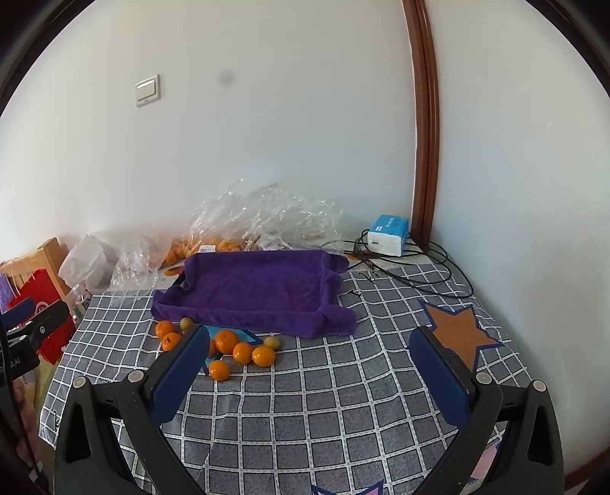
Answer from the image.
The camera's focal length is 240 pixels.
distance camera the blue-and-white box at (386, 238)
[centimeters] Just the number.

55.3

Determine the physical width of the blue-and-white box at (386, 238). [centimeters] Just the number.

9.5

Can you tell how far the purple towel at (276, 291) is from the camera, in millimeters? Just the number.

467

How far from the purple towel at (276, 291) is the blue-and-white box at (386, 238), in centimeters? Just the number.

29.2

